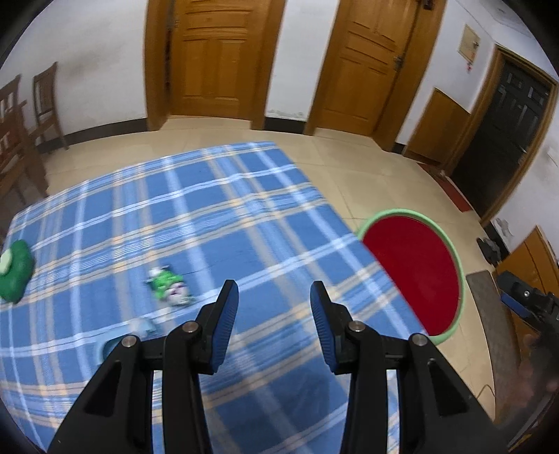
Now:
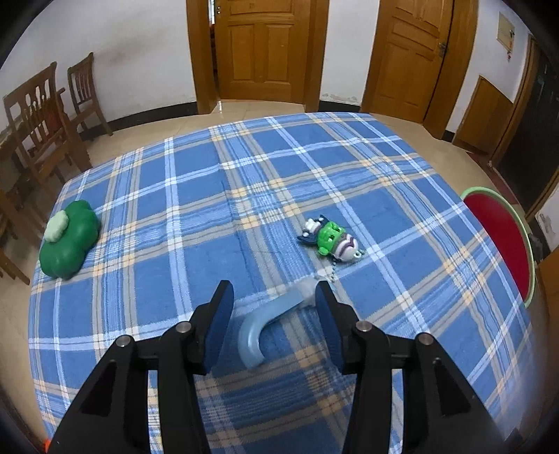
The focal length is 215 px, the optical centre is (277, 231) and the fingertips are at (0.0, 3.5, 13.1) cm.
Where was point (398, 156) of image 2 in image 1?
[280, 189]
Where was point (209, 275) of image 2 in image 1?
[91, 307]
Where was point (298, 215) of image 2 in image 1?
[154, 261]
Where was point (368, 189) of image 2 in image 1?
[224, 233]
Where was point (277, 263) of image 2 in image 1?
[130, 302]
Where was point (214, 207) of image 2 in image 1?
[101, 252]
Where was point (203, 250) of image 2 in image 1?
[90, 288]
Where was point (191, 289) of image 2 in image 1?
[81, 316]
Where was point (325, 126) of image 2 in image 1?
[212, 163]
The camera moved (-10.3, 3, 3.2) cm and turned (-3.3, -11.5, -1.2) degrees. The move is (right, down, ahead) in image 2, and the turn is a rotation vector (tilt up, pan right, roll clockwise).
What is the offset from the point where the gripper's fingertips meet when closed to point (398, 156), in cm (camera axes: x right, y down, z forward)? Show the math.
Match in image 1: (280, 189)
Lens distortion: too large to triangulate
Depth by eye ~ 25.2 cm
Right of the camera ~ 16.8 cm
Down from the camera ~ -10.4 cm
From the fingertips = (right, down, depth) - fingertips = (16.8, -10.4, 25.2) - (0.0, 3.5, 13.1) = (16.8, -13.9, 12.1) cm
Between the fingers? no
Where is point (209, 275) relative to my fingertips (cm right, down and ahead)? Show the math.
Match in image 1: (91, 307)
Lens distortion: too large to triangulate
Depth by eye ~ 15.0 cm
Right of the camera ~ -4.9 cm
Down from the camera ~ 3.2 cm
From the fingertips = (right, down, depth) - fingertips = (-4.9, 3.2, 15.0) - (0.0, 3.5, 13.1) = (-4.9, -0.3, 1.9) cm
Between the fingers? no
